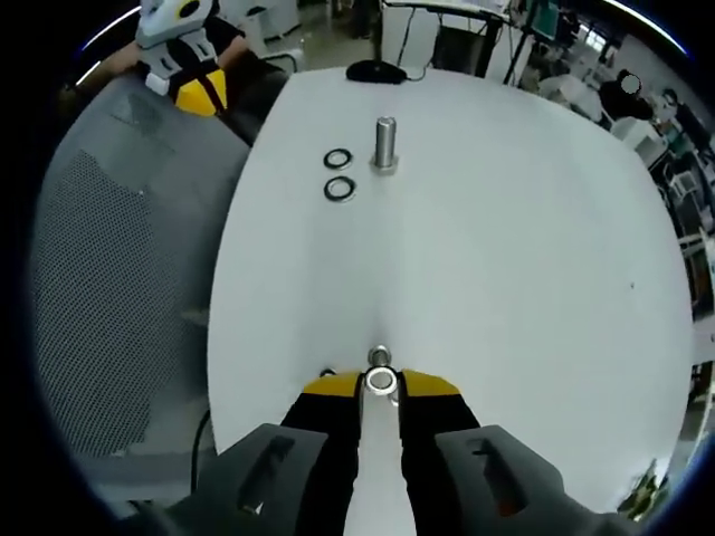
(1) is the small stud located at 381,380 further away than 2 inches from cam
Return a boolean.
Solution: True
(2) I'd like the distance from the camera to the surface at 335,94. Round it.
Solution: ~13 inches
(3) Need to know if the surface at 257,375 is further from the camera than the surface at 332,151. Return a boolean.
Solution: False
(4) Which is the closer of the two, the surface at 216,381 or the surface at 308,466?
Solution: The surface at 308,466
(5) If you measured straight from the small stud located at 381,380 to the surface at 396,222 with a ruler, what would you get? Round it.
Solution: ~6 inches
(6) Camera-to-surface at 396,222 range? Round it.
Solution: ~9 inches
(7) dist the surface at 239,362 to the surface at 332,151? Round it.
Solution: ~10 inches
